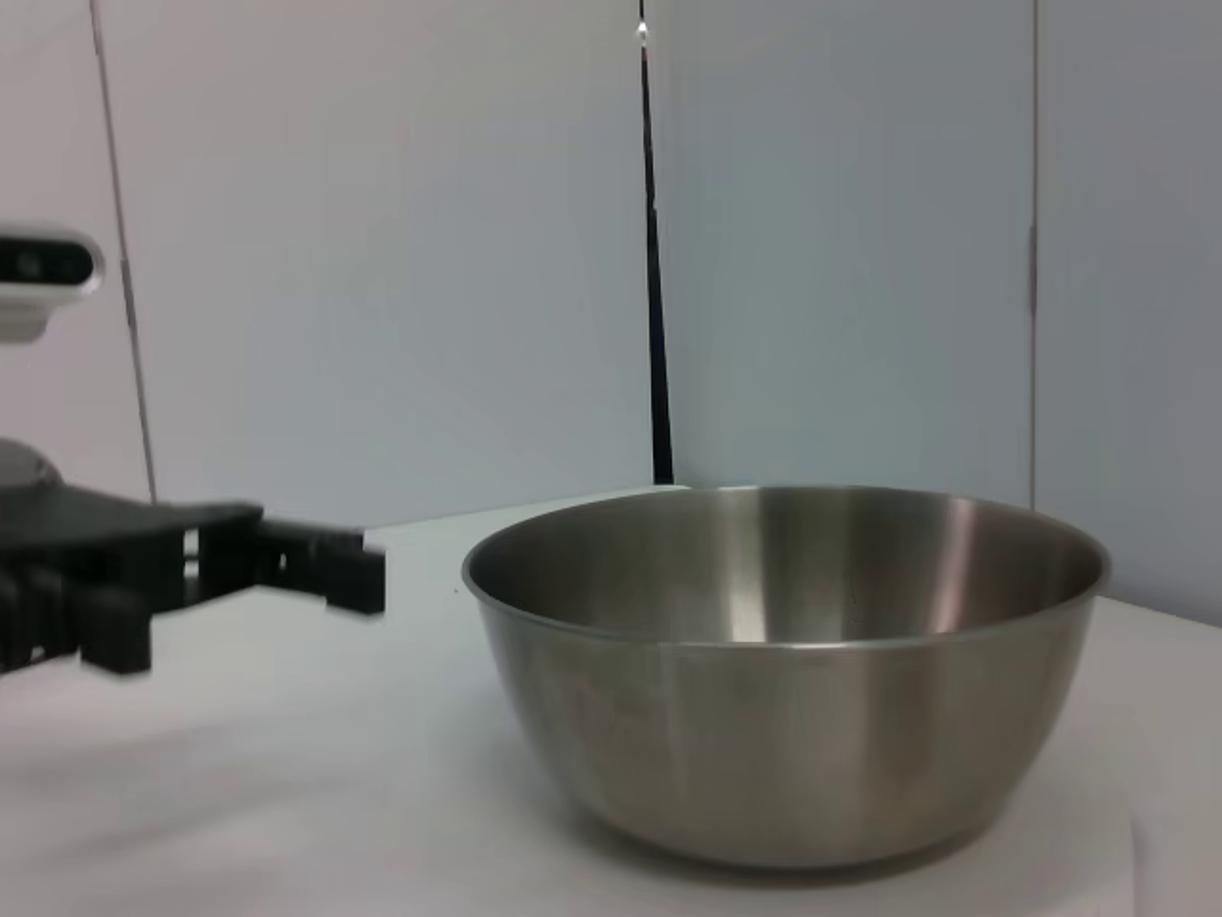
Input: Ignore everything else; how wide is the bowl in mm?
Output: 184
Input: how far away is the bowl from the camera in this shot
[mm]
Output: 324
